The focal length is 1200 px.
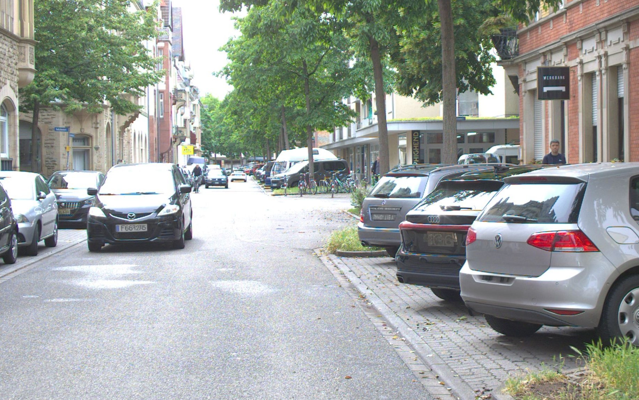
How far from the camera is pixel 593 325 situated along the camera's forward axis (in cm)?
877

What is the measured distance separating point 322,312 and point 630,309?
4352mm

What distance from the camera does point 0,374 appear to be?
29.2 feet

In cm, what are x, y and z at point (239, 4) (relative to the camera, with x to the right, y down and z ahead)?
(-238, -578, 3569)

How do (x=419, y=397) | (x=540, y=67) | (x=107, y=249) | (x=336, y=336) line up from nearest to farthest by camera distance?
(x=419, y=397) → (x=336, y=336) → (x=107, y=249) → (x=540, y=67)

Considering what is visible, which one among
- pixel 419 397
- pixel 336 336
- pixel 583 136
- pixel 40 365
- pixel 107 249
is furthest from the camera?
pixel 583 136

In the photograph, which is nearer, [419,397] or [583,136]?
[419,397]

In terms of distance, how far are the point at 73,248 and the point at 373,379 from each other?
47.9ft

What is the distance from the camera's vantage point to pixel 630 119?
26.1 metres

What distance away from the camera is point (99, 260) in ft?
64.2

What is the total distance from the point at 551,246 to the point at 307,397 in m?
2.25

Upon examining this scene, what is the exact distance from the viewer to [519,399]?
744cm

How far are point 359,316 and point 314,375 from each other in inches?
133

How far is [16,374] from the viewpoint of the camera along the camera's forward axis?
893 centimetres

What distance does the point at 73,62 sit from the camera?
49.2m

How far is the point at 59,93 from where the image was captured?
155 ft

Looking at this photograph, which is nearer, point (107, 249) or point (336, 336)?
point (336, 336)

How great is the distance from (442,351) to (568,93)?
19719mm

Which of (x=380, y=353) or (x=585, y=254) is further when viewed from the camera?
(x=380, y=353)

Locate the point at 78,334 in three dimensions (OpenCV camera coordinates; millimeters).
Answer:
(-2219, 1235, 11080)

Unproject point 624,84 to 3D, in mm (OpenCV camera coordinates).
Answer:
(6627, -2499, 26029)

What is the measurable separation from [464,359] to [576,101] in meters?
21.4

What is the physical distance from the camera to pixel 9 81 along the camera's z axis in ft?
111
